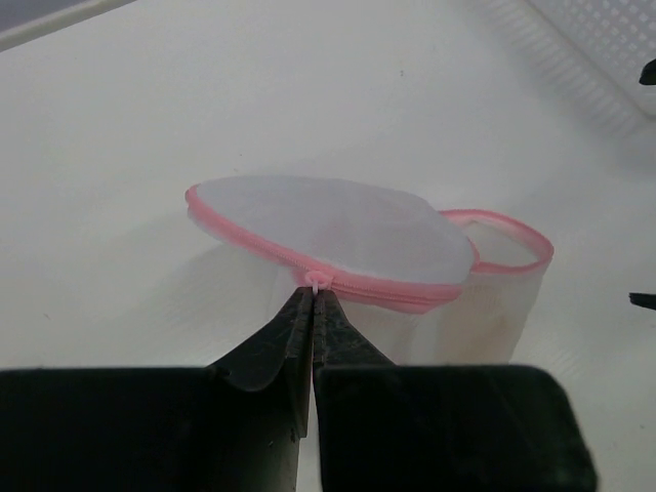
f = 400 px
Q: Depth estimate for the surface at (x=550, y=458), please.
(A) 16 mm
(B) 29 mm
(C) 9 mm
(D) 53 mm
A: B
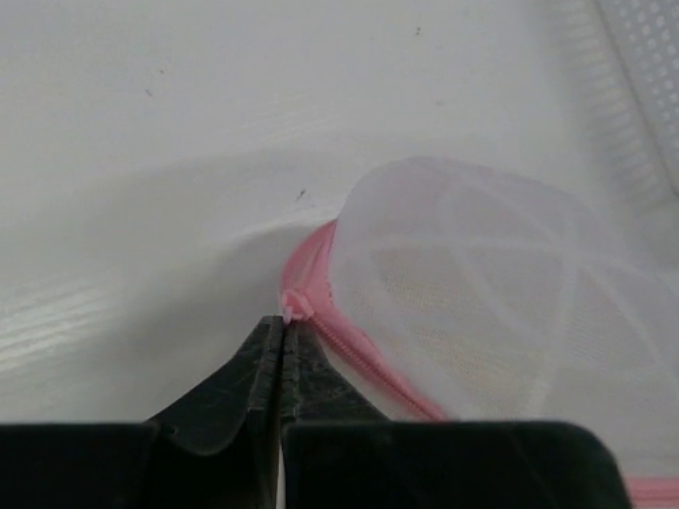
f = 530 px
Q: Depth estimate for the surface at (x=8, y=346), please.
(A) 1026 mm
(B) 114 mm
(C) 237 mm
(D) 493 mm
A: C
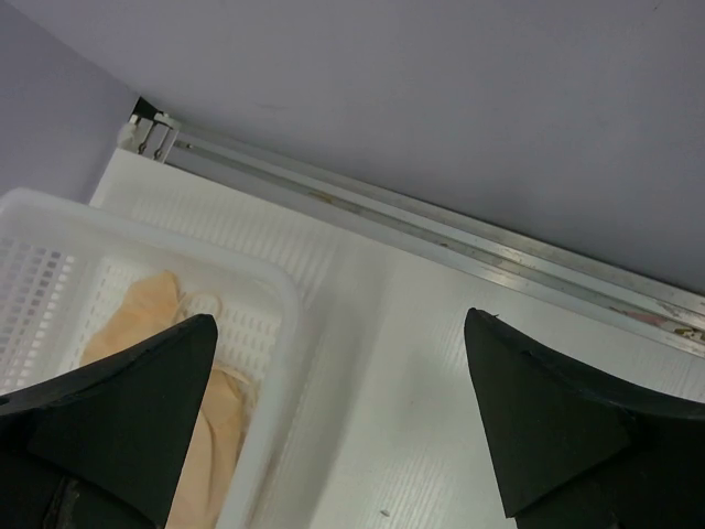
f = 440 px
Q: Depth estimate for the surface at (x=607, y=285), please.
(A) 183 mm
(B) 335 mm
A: B
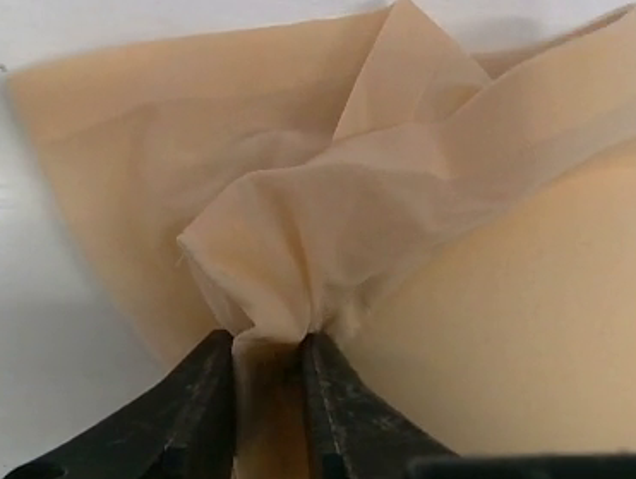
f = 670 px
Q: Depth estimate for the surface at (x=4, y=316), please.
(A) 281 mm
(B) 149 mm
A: B
